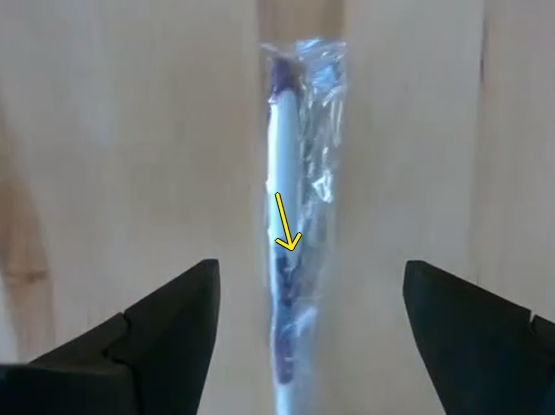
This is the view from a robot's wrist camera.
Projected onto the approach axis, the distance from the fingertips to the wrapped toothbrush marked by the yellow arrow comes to 4.3 centimeters.
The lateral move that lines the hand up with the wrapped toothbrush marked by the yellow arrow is 0.4 centimeters to the left.
